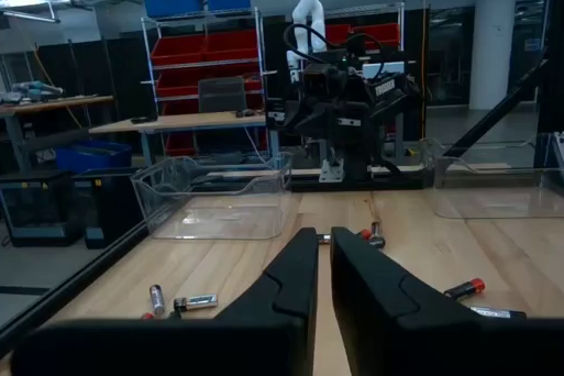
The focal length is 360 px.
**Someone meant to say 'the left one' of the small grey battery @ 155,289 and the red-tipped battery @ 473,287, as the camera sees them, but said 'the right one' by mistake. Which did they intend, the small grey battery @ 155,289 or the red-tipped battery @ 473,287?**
The small grey battery.

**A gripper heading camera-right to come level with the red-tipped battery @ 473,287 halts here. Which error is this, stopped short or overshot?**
Stopped short.

